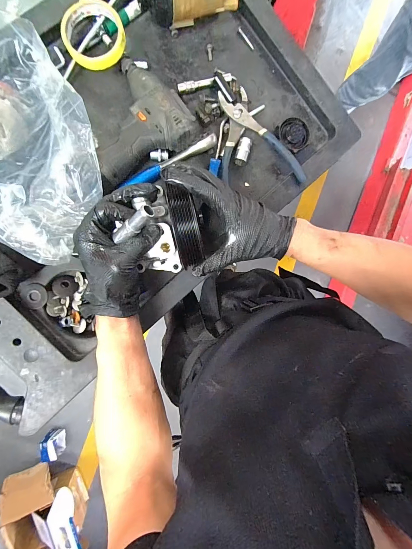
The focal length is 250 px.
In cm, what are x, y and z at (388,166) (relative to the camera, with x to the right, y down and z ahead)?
(97.9, -58.0, 135.8)

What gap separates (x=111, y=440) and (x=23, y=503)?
1370 millimetres

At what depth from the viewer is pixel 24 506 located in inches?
44.80

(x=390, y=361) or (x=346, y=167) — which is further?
(x=346, y=167)

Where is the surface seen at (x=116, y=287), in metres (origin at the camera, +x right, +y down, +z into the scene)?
(-0.104, 0.016, 0.296)

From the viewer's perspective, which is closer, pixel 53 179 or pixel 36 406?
pixel 53 179

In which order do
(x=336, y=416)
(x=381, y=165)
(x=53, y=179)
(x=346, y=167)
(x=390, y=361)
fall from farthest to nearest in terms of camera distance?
(x=346, y=167) → (x=381, y=165) → (x=53, y=179) → (x=390, y=361) → (x=336, y=416)

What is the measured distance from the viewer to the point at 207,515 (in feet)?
0.560

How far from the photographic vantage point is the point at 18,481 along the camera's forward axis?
3.729 ft

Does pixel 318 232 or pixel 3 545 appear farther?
pixel 3 545

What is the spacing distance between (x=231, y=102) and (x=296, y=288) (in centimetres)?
33.5

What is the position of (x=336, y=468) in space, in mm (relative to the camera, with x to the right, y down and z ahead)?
(79, 117, 152)

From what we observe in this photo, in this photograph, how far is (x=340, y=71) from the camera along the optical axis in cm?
146.0

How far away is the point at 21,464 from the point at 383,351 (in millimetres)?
1764

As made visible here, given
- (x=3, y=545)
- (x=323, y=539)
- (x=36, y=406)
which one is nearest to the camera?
(x=323, y=539)

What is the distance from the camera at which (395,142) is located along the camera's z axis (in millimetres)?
1395

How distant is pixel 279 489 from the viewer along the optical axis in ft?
0.527

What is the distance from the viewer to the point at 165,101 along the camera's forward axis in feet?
1.191

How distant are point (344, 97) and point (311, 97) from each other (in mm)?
904

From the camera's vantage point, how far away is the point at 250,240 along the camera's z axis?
0.322m

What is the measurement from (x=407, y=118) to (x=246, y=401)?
1858 millimetres

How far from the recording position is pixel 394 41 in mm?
829

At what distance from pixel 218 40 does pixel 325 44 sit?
1.520 metres
